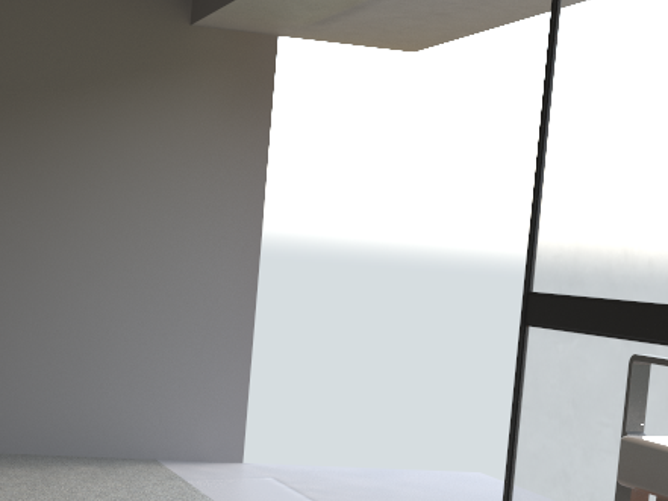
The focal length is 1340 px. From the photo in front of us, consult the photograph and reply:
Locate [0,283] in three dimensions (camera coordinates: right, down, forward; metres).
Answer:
(-1.72, 0.17, 6.80)

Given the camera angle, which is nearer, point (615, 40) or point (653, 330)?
point (653, 330)

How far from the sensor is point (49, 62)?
6.87 metres

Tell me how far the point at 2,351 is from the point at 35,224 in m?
0.68

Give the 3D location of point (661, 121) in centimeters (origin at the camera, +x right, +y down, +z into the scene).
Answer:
(132, -51, 575)

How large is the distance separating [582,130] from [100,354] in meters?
2.66

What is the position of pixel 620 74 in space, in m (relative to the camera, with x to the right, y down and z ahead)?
(1.21, -0.74, 6.06)

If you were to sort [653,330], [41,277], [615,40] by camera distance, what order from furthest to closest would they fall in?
1. [41,277]
2. [615,40]
3. [653,330]

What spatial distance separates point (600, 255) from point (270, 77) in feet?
7.29

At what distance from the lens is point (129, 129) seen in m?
7.03

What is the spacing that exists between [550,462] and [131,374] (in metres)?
2.28

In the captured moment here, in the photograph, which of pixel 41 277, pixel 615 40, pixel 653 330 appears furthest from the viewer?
pixel 41 277

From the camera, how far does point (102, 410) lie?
276 inches

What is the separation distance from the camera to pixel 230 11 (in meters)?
6.67

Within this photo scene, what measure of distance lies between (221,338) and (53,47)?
1.77 meters

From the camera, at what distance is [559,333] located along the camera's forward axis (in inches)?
240

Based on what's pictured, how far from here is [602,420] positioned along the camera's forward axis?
5769 mm

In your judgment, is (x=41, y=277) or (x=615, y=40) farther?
(x=41, y=277)

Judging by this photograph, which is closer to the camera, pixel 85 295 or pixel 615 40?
pixel 615 40

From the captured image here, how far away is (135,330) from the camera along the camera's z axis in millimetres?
7062

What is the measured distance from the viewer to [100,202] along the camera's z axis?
698 centimetres

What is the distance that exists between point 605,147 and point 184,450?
2.71 m

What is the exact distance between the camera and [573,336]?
6003mm
